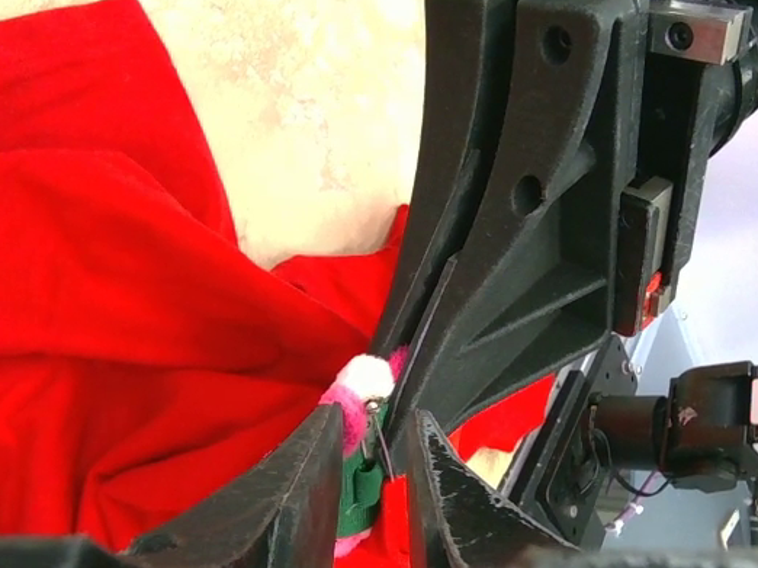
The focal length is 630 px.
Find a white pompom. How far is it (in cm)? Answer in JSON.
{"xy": [365, 376], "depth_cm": 16.2}
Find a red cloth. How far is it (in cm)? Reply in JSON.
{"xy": [53, 362], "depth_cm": 22.4}
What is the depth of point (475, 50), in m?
0.147
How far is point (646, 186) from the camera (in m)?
0.163
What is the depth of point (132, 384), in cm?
23.4
